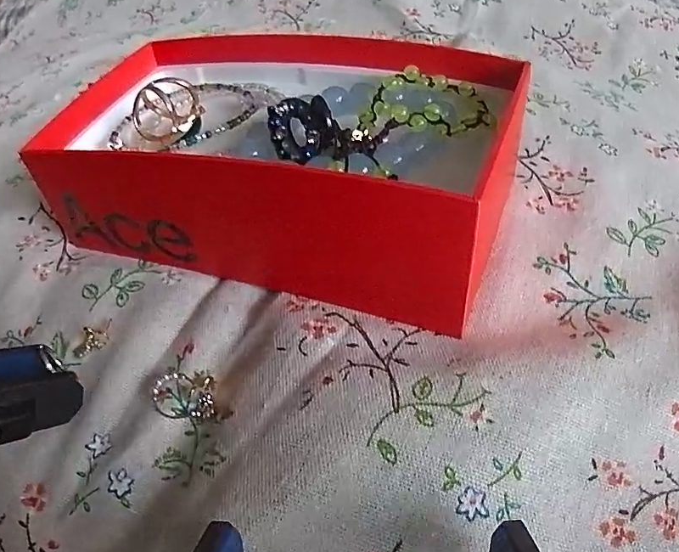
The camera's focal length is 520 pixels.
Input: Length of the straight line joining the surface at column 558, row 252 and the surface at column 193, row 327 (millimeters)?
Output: around 138 millimeters
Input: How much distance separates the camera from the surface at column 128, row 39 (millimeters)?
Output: around 401 millimeters
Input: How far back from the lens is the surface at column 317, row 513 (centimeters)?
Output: around 12.3 centimeters
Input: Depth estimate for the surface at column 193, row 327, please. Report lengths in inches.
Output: around 7.1 inches
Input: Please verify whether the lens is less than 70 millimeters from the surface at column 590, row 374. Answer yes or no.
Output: no
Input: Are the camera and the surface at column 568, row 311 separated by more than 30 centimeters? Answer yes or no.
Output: no
